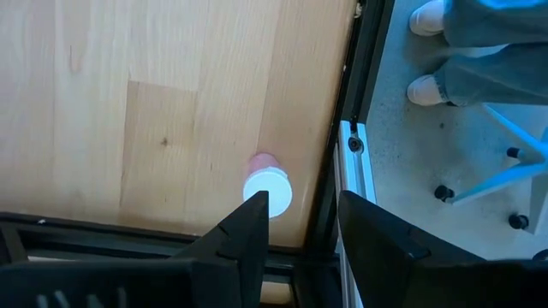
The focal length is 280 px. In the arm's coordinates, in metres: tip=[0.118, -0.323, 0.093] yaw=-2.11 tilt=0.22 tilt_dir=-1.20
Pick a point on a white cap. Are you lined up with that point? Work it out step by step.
White cap: at (269, 179)
Spot straight below the gripper: (285, 178)
Offset right in the picture ≈ -0.008 m
Offset up in the picture ≈ 0.000 m
Picture right, in the arm's axes = (cos(yaw), sin(yaw)) = (cos(-2.11), sin(-2.11)) = (-0.513, -0.858)
Picture up, in the arm's axes = (-sin(yaw), cos(yaw)) = (0.858, -0.513)
Move = offset right × picture right + offset up × picture up = -0.008 × (-0.513, -0.858) + 0.000 × (0.858, -0.513) = (0.004, 0.007) m
Goal = tip + move = (0.118, -0.323) + (0.004, 0.007) = (0.122, -0.316) m
Distance to move = √(0.004² + 0.007²) = 0.008 m
Lined up (within 0.02 m)? 0.008 < 0.02, so yes
